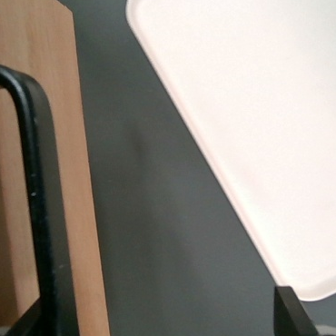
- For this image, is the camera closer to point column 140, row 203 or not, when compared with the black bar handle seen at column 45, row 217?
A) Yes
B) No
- B) No
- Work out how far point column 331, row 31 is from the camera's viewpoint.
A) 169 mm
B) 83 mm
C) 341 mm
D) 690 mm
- C) 341 mm
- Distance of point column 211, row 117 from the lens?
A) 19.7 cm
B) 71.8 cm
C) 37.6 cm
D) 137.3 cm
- C) 37.6 cm
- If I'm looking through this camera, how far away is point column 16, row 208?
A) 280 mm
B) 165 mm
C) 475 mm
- B) 165 mm
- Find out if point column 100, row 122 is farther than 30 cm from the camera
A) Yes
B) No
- A) Yes
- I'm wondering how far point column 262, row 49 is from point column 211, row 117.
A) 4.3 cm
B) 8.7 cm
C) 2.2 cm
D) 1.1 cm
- B) 8.7 cm
